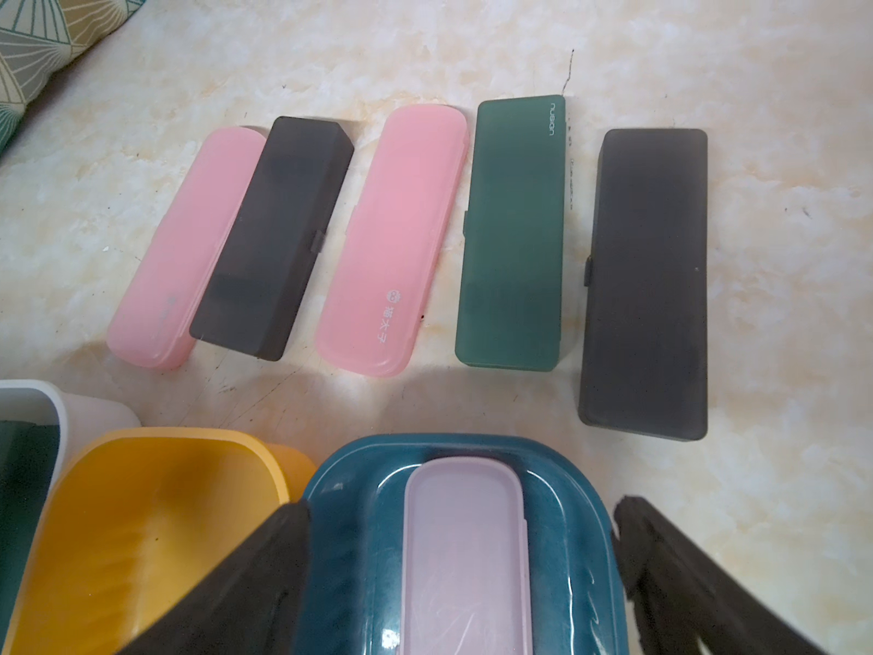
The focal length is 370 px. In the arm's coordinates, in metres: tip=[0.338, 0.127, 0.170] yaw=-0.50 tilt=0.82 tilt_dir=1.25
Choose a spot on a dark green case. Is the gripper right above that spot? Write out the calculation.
Dark green case: at (514, 216)
Spot straight below the gripper: (507, 495)
Gap right in the picture ≈ 0.012 m
Gap up in the picture ≈ 0.179 m
Picture right, in the arm's axes = (cos(yaw), sin(yaw)) = (cos(-0.50), sin(-0.50)) = (0.878, -0.479)
Picture up, in the arm's axes = (-sin(yaw), cos(yaw)) = (0.479, 0.878)
Move = gap right × picture right + gap up × picture up = 0.012 × (0.878, -0.479) + 0.179 × (0.479, 0.878) = (0.096, 0.151) m
New position = tip + move = (0.338, 0.127) + (0.096, 0.151) = (0.434, 0.278) m
Length of the move = √(0.096² + 0.151²) = 0.179 m
Lined up (within 0.02 m)? 0.179 ≥ 0.02, so no
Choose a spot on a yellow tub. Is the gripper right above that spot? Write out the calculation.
Yellow tub: at (161, 496)
Spot straight below the gripper: (507, 495)
Gap right in the picture ≈ -0.268 m
Gap up in the picture ≈ -0.010 m
Picture right, in the arm's axes = (cos(yaw), sin(yaw)) = (cos(-0.50), sin(-0.50)) = (0.878, -0.479)
Picture up, in the arm's axes = (-sin(yaw), cos(yaw)) = (0.479, 0.878)
Move = gap right × picture right + gap up × picture up = -0.268 × (0.878, -0.479) + (-0.010) × (0.479, 0.878) = (-0.240, 0.120) m
New position = tip + move = (0.338, 0.127) + (-0.240, 0.120) = (0.098, 0.247) m
Length of the move = √((-0.240)² + 0.120²) = 0.268 m
Lined up (within 0.02 m)? 0.268 ≥ 0.02, so no
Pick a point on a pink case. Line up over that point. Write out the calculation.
Pink case: at (398, 224)
Spot straight below the gripper: (507, 495)
Gap right in the picture ≈ -0.082 m
Gap up in the picture ≈ 0.188 m
Picture right, in the arm's axes = (cos(yaw), sin(yaw)) = (cos(-0.50), sin(-0.50)) = (0.878, -0.479)
Picture up, in the arm's axes = (-sin(yaw), cos(yaw)) = (0.479, 0.878)
Move = gap right × picture right + gap up × picture up = -0.082 × (0.878, -0.479) + 0.188 × (0.479, 0.878) = (0.018, 0.204) m
New position = tip + move = (0.338, 0.127) + (0.018, 0.204) = (0.356, 0.331) m
Length of the move = √(0.018² + 0.204²) = 0.205 m
Lined up to begin with (within 0.02 m)? 0.205 ≥ 0.02, so no
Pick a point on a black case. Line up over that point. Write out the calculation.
Black case: at (259, 278)
Spot straight below the gripper: (507, 495)
Gap right in the picture ≈ -0.197 m
Gap up in the picture ≈ 0.149 m
Picture right, in the arm's axes = (cos(yaw), sin(yaw)) = (cos(-0.50), sin(-0.50)) = (0.878, -0.479)
Picture up, in the arm's axes = (-sin(yaw), cos(yaw)) = (0.479, 0.878)
Move = gap right × picture right + gap up × picture up = -0.197 × (0.878, -0.479) + 0.149 × (0.479, 0.878) = (-0.102, 0.225) m
New position = tip + move = (0.338, 0.127) + (-0.102, 0.225) = (0.236, 0.352) m
Length of the move = √((-0.102)² + 0.225²) = 0.247 m
Lined up to begin with (within 0.02 m)? 0.247 ≥ 0.02, so no
